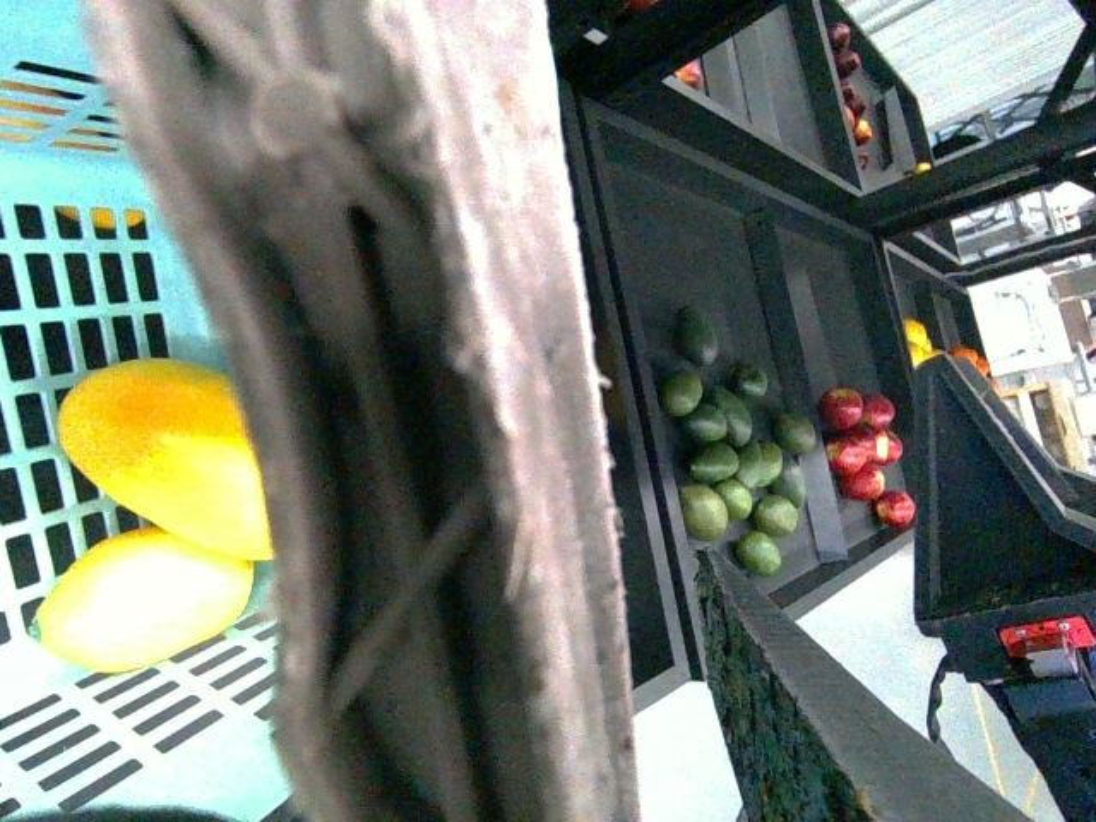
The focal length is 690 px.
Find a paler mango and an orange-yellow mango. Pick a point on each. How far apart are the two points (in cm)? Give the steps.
Paler mango: at (139, 600), depth ≈ 25.8 cm
Orange-yellow mango: at (163, 449), depth ≈ 25.0 cm
Gap in the image plane ≈ 5.9 cm
Depth gap = 25.8 - 25.0 = 0.8 cm
Distance = sqrt(gap in the image plane^2 + depth gap^2) = sqrt(5.9^2 + 0.8^2) = 6.0 cm
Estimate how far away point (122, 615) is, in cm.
25.5
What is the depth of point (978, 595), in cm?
20.2
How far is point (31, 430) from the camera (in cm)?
26.5
